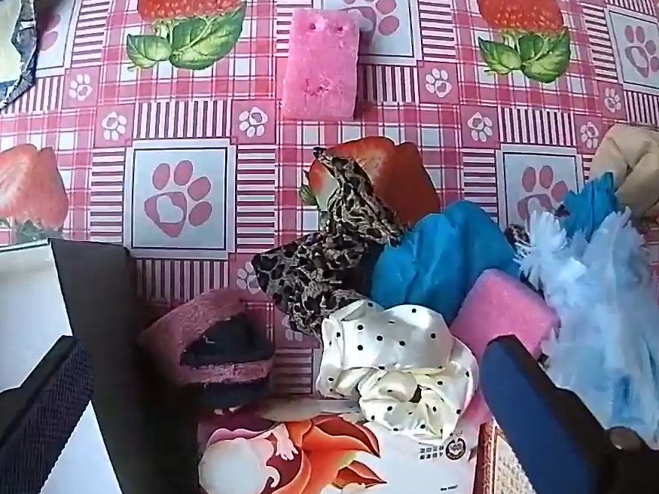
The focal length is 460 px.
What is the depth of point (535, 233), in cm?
21.1
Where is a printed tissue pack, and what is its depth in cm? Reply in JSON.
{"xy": [296, 478], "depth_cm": 20.8}
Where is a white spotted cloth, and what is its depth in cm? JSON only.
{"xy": [396, 359], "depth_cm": 18.5}
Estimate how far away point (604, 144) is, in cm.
25.3
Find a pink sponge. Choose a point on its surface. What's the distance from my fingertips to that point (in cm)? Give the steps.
Where the fingertips would meet: at (285, 329), depth ≈ 13.1 cm
Pink sponge: at (321, 67), depth ≈ 26.8 cm
Ahead = object depth - fingertip depth = 26.8 - 13.1 = 13.7 cm
Right of the fingertips ≈ 2.1 cm
Down from the fingertips ≈ -12.0 cm
Distance = √(ahead² + right² + down²) = √(13.7² + 2.1² + (-12.0)²) = 18.3 cm
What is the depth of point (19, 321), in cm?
27.7
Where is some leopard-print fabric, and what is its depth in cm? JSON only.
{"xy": [304, 274], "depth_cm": 24.2}
